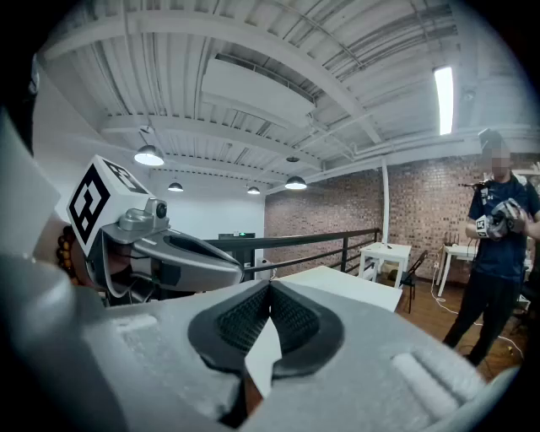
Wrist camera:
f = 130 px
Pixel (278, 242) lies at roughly 3 ft from the camera.
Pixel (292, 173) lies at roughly 16 ft from the camera.
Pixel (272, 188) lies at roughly 19 ft from the camera.
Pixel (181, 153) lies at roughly 10 ft from the camera.
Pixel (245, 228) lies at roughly 20 ft from the camera.
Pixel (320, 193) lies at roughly 12 ft from the camera.
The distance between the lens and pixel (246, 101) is 4 ft.
